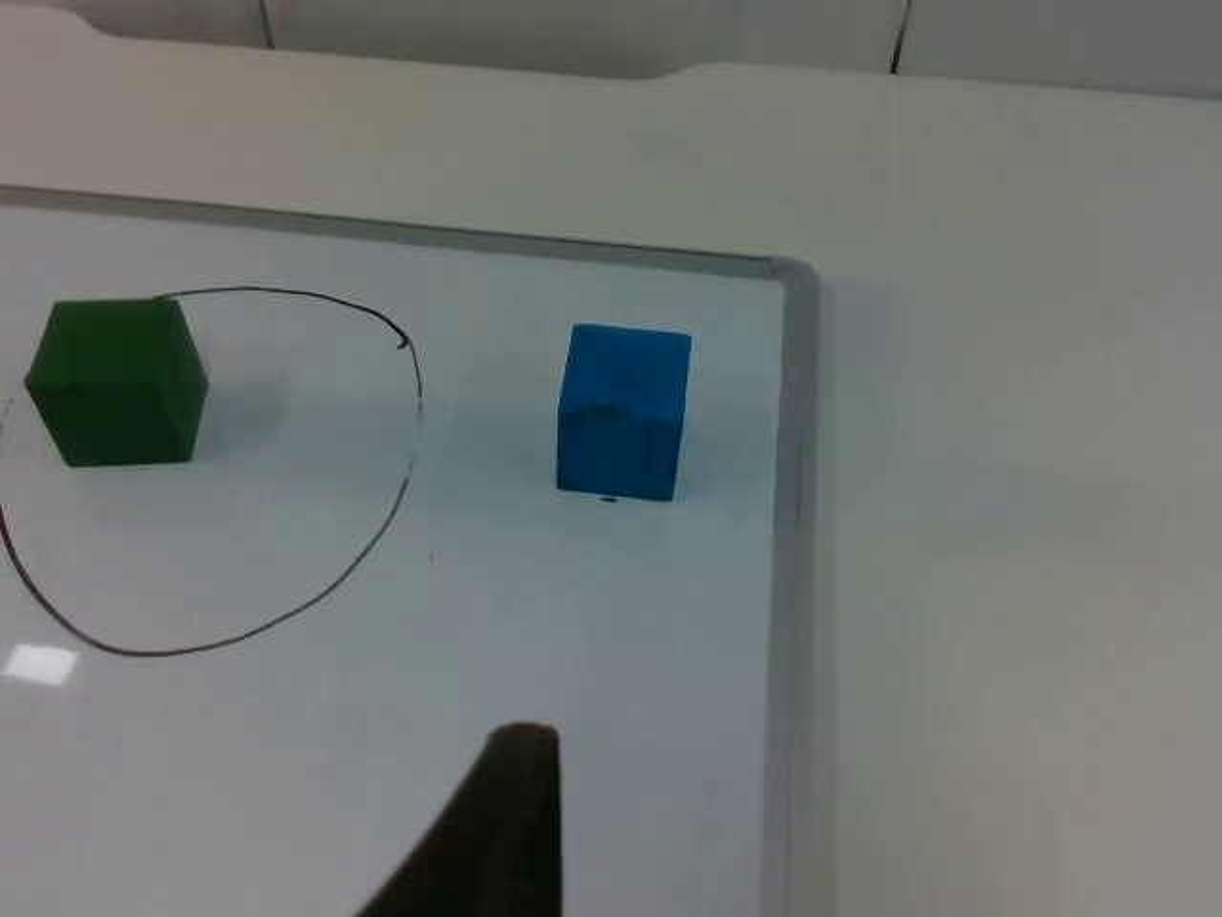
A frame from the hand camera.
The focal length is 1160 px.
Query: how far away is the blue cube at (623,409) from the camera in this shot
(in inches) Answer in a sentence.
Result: The camera is separated from the blue cube at (623,409) by 18 in.
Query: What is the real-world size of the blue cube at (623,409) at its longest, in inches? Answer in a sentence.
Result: At full length, the blue cube at (623,409) measures close to 3 in.
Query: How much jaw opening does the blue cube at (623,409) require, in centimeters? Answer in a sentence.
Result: The width of the blue cube at (623,409) is 5 cm.
